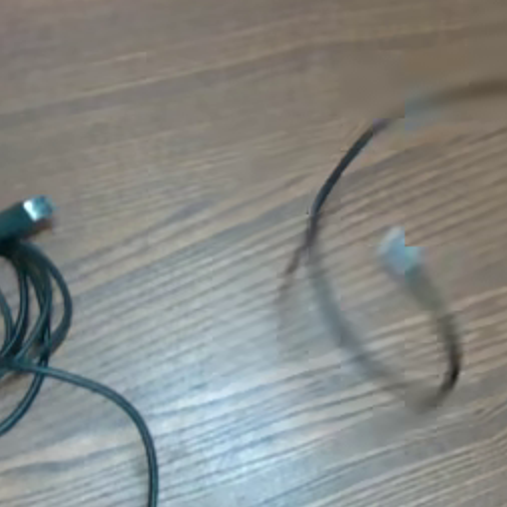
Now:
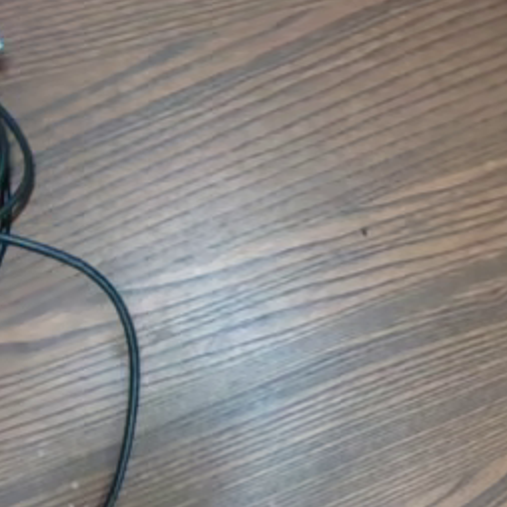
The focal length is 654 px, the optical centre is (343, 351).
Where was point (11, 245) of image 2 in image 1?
[47, 376]
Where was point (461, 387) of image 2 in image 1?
[451, 501]
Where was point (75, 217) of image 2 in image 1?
[105, 351]
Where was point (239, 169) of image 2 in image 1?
[249, 307]
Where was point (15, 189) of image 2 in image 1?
[54, 328]
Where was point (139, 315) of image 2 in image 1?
[158, 437]
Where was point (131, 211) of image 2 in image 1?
[154, 345]
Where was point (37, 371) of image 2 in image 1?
[64, 489]
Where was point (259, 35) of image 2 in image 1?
[267, 195]
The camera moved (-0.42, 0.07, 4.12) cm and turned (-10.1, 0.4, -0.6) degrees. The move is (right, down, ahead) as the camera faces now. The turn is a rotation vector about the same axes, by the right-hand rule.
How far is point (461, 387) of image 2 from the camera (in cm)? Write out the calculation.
In image 1: (451, 501)
Lens distortion: small
With the camera's turn undone = (451, 501) rotated by (10.1, -0.4, 0.6) degrees = (443, 384)
Parallax in x = 443 - 461 = -18 px
Pixels from centre = 443 - 343 = 100 px
Depth = (focal length * move right - pixels from centre * move ahead) / parallax = (654 * (-0.42) - 100 * 4.12) / (-18) = (-274.68 - 412) / (-18) = -686.68 / (-18) = 38.1 cm
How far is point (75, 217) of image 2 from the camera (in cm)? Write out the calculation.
In image 1: (105, 351)
Lens distortion: small
With the camera's turn undone = (105, 351) rotated by (10.1, -0.4, 0.6) degrees = (97, 232)
Parallax in x = 97 - 75 = 22 px
Pixels from centre = 97 - 343 = -246 px
Depth = (focal length * move right - pixels from centre * move ahead) / parallax = (654 * (-0.42) - (-246) * 4.12) / 22 = (-274.68 - (-1013.52)) / 22 = 738.84 / 22 = 33.6 cm
